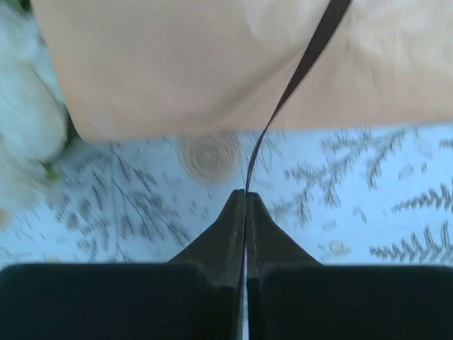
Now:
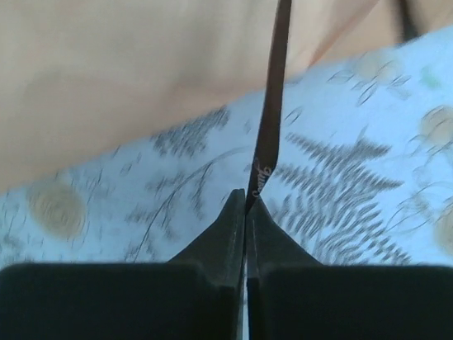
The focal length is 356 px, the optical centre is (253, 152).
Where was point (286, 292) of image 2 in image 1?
on the gripper
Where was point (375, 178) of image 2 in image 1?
out of view
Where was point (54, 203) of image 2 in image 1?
[208, 144]
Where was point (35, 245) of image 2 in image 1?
[171, 184]
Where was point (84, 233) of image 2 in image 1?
[231, 182]
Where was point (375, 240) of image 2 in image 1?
out of view
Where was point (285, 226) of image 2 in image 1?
out of view
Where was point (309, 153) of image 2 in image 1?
out of view
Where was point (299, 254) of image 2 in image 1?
on the gripper
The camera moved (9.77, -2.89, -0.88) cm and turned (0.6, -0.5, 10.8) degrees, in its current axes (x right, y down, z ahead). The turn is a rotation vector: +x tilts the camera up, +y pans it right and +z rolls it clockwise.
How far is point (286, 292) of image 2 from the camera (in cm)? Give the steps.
In image 1: it moves with the camera, so can't triangulate
Estimated depth ≈ 3.2 cm
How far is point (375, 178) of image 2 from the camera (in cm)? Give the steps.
In image 1: out of view, so can't triangulate
Estimated depth ≈ 17.6 cm
